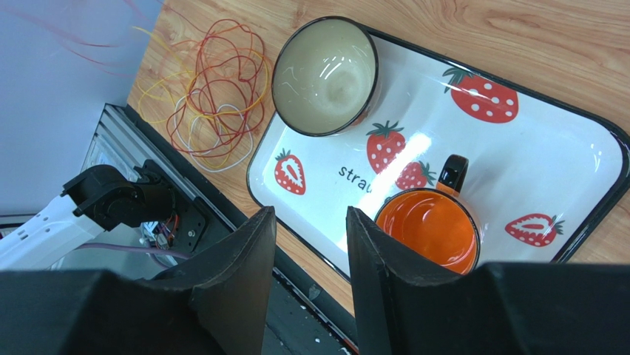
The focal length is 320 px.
The mug at pixel (425, 217) and the beige bowl at pixel (327, 64): which one is farther from the gripper's fingertips? Answer in JSON.
Answer:
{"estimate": "beige bowl"}
If the robot picked up the mug at pixel (425, 217), would it need to carry it left or right to reach the tray at pixel (546, 184)? Answer in JSON.
Answer:
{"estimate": "right"}
From the beige bowl at pixel (327, 64), is the tray at pixel (546, 184) down or up in the frame? Answer in JSON.
Answer:
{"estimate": "down"}
